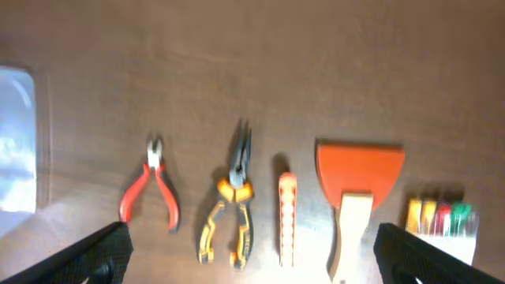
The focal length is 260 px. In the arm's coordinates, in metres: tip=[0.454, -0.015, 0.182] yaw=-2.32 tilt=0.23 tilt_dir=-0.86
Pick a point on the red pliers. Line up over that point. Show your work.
Red pliers: at (155, 165)
Going straight down, the gripper lands at: (246, 140)
Error right in the image ≈ -0.099 m
Error up in the image ≈ -0.028 m
Image right, in the arm's axes = (cos(yaw), sin(yaw)) = (cos(-2.32), sin(-2.32)) = (-0.681, -0.732)
Image up, in the arm's axes = (-sin(yaw), cos(yaw)) = (0.732, -0.681)
Move = error right · image right + error up · image up = -0.099 · (-0.681, -0.732) + (-0.028) · (0.732, -0.681) = (0.047, 0.092) m
Goal = tip + move = (0.454, -0.015) + (0.047, 0.092) = (0.501, 0.077) m
Length of the move = √(0.047² + 0.092²) = 0.103 m
Lined up already (within 0.02 m)? 0.103 ≥ 0.02, so no
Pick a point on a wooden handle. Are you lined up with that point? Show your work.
Wooden handle: at (353, 219)
Going straight down, the gripper lands at: (246, 140)
Error right in the image ≈ 0.118 m
Error up in the image ≈ -0.089 m
Image right, in the arm's axes = (cos(yaw), sin(yaw)) = (cos(-2.32), sin(-2.32)) = (-0.681, -0.732)
Image up, in the arm's axes = (-sin(yaw), cos(yaw)) = (0.732, -0.681)
Move = error right · image right + error up · image up = 0.118 · (-0.681, -0.732) + (-0.089) · (0.732, -0.681) = (-0.146, -0.026) m
Goal = tip + move = (0.454, -0.015) + (-0.146, -0.026) = (0.308, -0.041) m
Length of the move = √((-0.146)² + (-0.026)²) = 0.148 m
Lined up (within 0.02 m)? 0.148 ≥ 0.02, so no
